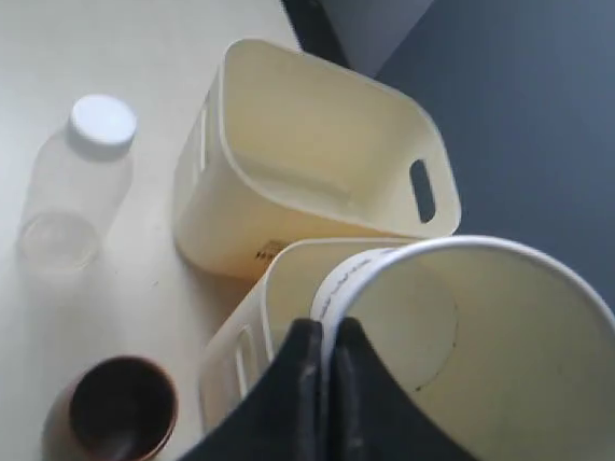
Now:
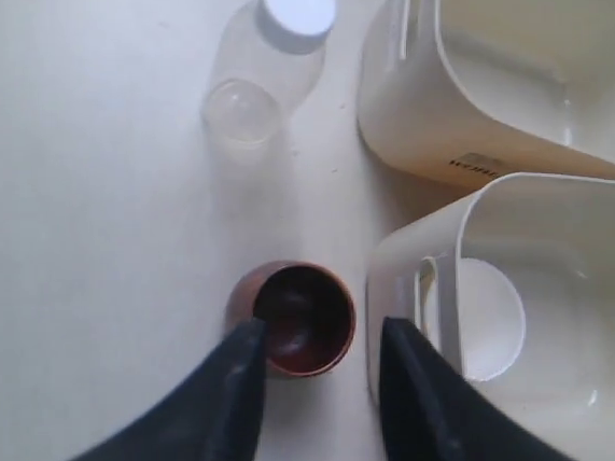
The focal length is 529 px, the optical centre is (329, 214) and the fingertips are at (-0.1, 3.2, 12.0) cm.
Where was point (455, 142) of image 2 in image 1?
[255, 232]
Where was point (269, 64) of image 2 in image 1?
[82, 178]
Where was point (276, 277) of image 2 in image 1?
[90, 379]
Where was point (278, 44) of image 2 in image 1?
[88, 155]
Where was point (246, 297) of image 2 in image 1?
[61, 412]
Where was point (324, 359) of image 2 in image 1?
[151, 447]
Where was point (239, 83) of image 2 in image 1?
[54, 209]
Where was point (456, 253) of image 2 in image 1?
[261, 312]
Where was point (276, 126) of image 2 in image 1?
[94, 246]
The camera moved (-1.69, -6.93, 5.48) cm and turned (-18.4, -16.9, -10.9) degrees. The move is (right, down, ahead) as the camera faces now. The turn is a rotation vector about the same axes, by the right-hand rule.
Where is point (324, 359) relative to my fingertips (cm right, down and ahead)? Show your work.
In image 1: (151, 447)
Lens distortion: small
Without the rotation = (151, 447) rotated by (18.4, 16.9, 10.9) degrees = (300, 238)
Shift in y = 238 - 359 = -121 px
Pixels from centre = 238 - 214 = 24 px
Depth = (focal length * move down - pixels from centre * move ahead) / shift = (529 * (-6.93) - 24 * 5.48) / (-121) = (-3665.97 - 131.52) / (-121) = -3797.49 / (-121) = 31.4 cm
Right of the camera = (x - centre x) * depth / focal length = (324 - 329) * 31.4 / 529 = -0.3 cm
Down from the camera = (y - centre y) * depth / focal length = (359 - 214) * 31.4 / 529 = 8.6 cm
Offset = (right, down, depth) - fingertips = (-0.3, 8.6, 31.4) - (-0.1, 3.2, 12.0) = (-0.2, 5.4, 19.4) cm
Between the fingers? no
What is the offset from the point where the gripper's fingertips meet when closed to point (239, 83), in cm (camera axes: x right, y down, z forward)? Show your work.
In image 1: (54, 209)
Lens distortion: small
Without the rotation = (54, 209) rotated by (18.4, 16.9, 10.9) degrees = (241, 5)
Shift in y = 5 - 83 = -78 px
Pixels from centre = 5 - 214 = -209 px
Depth = (focal length * move down - pixels from centre * move ahead) / shift = (529 * (-6.93) - (-209) * 5.48) / (-78) = (-3665.97 - (-1145.32)) / (-78) = -2520.65 / (-78) = 32.3 cm
Right of the camera = (x - centre x) * depth / focal length = (239 - 329) * 32.3 / 529 = -5.5 cm
Down from the camera = (y - centre y) * depth / focal length = (83 - 214) * 32.3 / 529 = -8.0 cm
Offset = (right, down, depth) - fingertips = (-5.5, -8.0, 32.3) - (-0.1, 3.2, 12.0) = (-5.4, -11.2, 20.3) cm
Between the fingers? no
